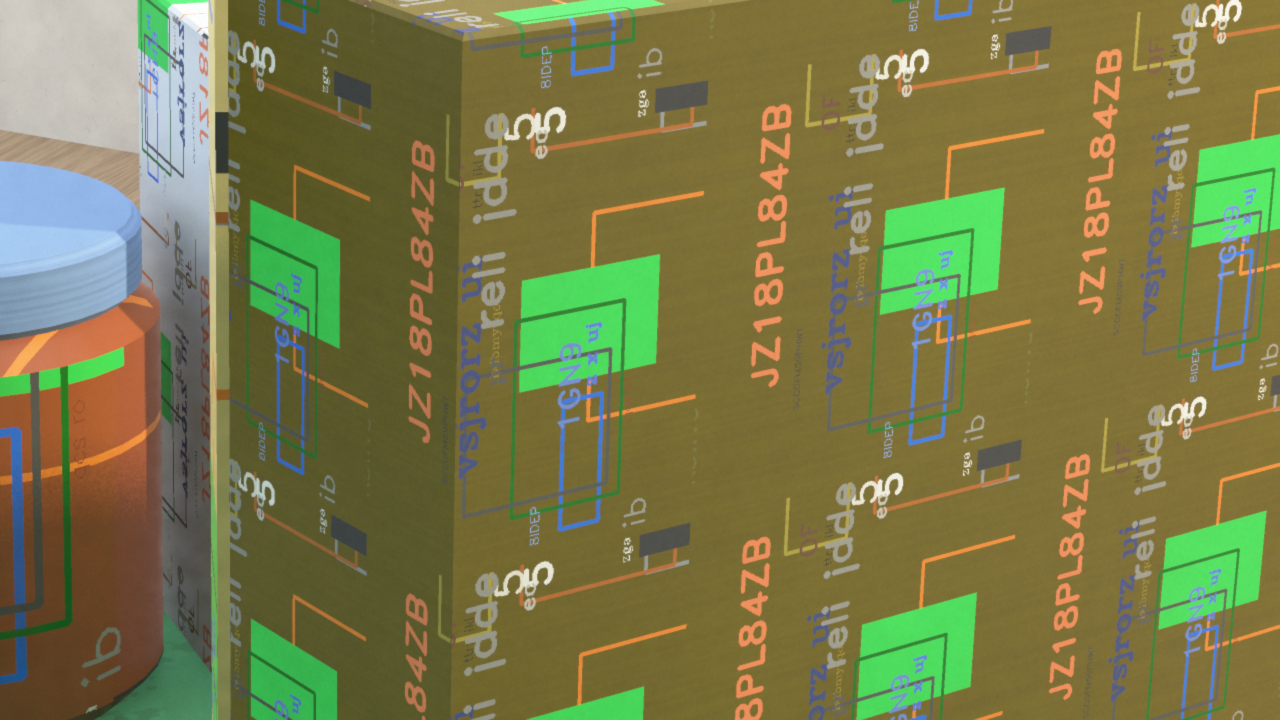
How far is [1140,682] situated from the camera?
1.761ft

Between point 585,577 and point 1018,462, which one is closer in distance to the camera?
point 585,577

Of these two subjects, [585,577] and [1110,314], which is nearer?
[585,577]

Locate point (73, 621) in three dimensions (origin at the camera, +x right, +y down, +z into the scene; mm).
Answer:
(-108, 50, 679)

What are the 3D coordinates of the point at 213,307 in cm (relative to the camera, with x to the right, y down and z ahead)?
(-7.1, -0.9, 59.4)

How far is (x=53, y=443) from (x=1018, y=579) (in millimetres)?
224

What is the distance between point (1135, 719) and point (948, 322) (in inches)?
3.27

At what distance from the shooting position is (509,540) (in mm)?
452

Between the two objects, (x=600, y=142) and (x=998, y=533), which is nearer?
(x=600, y=142)

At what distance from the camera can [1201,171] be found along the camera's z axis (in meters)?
0.514

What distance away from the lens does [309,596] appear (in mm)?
477

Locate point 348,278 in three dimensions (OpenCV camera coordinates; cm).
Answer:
(-3.7, -1.0, 45.6)

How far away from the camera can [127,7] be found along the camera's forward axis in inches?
168.49

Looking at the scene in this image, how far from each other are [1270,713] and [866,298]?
0.122m

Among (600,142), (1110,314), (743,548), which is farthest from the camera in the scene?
(1110,314)

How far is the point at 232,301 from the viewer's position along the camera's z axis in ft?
1.575

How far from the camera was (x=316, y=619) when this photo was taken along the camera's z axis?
1.564 feet

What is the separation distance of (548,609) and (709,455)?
3.0 centimetres

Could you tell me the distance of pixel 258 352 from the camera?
47.7 cm

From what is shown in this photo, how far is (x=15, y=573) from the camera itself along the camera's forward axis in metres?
0.669

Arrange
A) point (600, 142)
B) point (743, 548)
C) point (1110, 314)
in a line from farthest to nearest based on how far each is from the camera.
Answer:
point (1110, 314)
point (743, 548)
point (600, 142)

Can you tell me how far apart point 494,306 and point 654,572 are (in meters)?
0.049

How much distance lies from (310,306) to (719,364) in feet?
0.177
